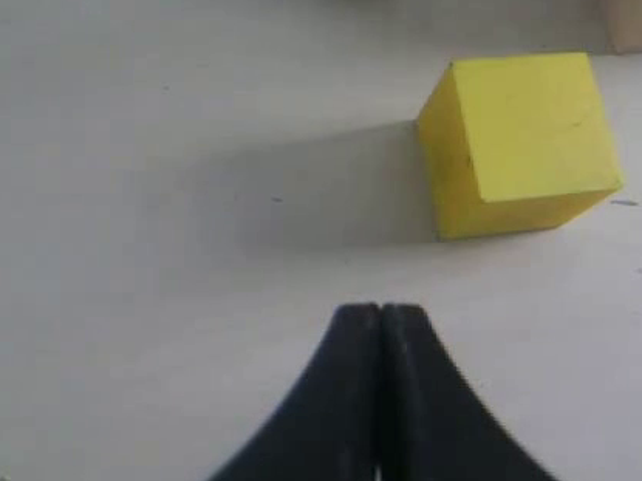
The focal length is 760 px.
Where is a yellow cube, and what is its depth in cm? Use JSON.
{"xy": [514, 130], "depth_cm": 29.4}
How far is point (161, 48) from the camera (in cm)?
34.5
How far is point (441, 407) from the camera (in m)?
0.086
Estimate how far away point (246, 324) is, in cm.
30.9
